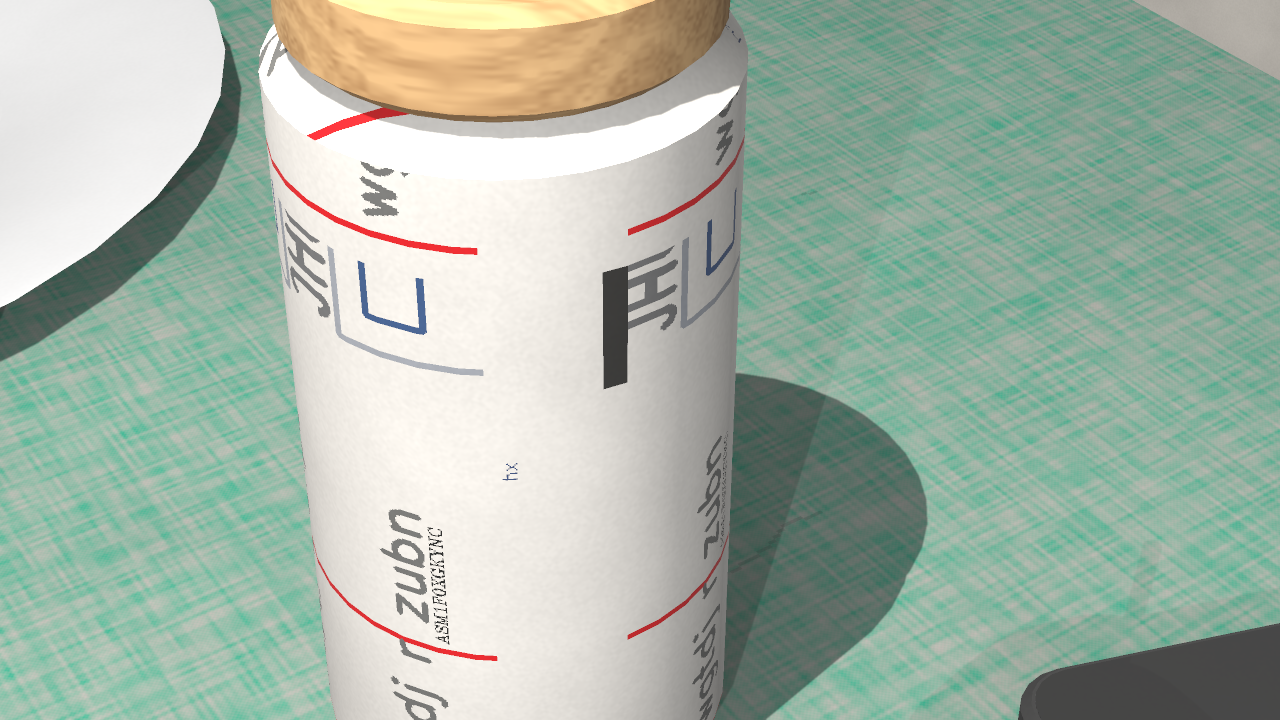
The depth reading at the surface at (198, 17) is 49 centimeters.
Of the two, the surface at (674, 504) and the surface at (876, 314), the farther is the surface at (876, 314).
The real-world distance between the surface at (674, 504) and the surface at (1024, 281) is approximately 16 centimeters.
